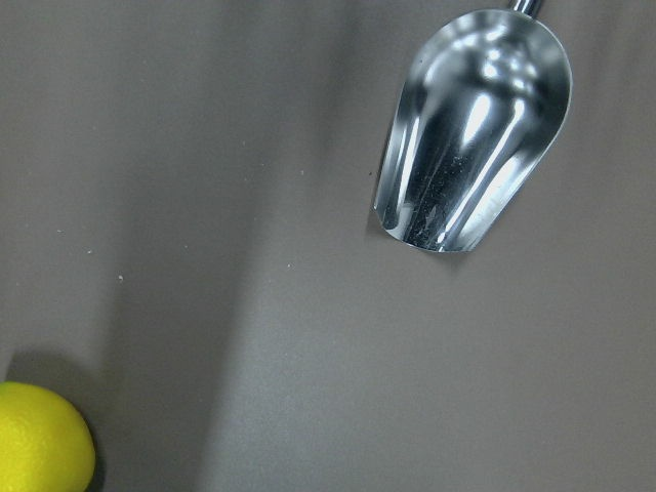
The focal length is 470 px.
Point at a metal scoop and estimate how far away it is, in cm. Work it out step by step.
Position in the image: (484, 105)
Opposite edges: (401, 98), (548, 147)
Span in pixels = √((548 − 401)² + (147 − 98)²) = 155 px
True span ≈ 9.3 cm
Depth = focal length × true span / span in pixels = 470 × 9.3 / 155 = 28.2 cm
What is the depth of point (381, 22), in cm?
31.2
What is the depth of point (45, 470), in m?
0.271
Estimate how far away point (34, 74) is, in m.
0.311
